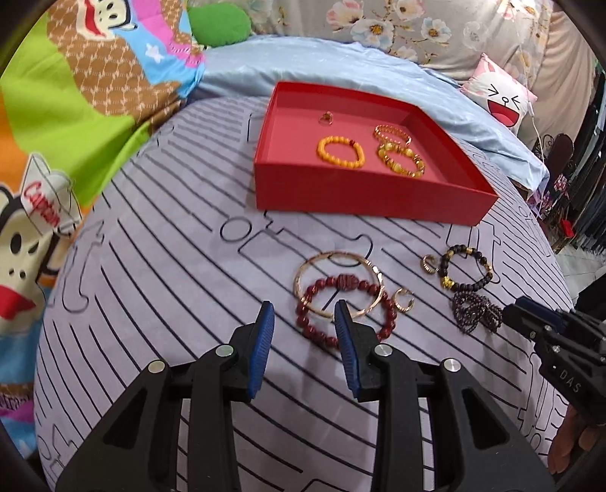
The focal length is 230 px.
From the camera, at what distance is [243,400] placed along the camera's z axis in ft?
0.207

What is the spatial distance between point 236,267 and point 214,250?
0.024m

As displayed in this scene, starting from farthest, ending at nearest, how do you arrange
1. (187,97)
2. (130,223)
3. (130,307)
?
(187,97)
(130,223)
(130,307)

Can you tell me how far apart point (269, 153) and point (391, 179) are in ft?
0.456

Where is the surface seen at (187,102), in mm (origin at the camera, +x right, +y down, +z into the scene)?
(-253, -314, 392)

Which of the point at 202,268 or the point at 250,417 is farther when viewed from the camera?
the point at 202,268

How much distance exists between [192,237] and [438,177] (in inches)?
11.51

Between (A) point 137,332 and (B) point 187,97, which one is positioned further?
(B) point 187,97

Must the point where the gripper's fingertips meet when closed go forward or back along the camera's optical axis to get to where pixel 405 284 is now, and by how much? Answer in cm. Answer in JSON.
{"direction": "forward", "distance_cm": 3.7}

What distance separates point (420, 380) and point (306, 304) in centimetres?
9.4

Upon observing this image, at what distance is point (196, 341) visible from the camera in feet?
0.416

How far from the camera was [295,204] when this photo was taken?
18.7cm

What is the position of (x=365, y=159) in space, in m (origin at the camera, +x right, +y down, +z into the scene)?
(0.074, -0.103, 0.257)

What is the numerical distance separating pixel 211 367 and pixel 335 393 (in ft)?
0.287

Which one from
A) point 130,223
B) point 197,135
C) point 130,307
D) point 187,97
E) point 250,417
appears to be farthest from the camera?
point 187,97

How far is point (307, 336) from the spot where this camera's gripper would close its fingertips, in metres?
0.024

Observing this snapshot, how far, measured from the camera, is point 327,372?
0.415 feet

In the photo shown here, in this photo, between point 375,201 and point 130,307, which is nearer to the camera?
point 130,307

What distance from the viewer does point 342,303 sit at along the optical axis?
116 mm

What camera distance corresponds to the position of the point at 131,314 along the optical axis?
4.99 inches

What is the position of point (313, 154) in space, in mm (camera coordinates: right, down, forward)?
(11, -103, 250)

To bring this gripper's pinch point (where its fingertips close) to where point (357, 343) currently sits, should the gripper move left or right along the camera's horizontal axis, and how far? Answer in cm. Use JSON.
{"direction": "right", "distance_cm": 2.1}

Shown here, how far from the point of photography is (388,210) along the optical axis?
0.639ft

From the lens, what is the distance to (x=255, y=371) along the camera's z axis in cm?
7.2

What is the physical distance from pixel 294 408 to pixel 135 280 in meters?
0.143

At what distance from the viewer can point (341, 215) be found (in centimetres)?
19.9

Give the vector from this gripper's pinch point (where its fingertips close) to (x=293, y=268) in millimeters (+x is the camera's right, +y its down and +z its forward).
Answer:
(-7, -19, 35)
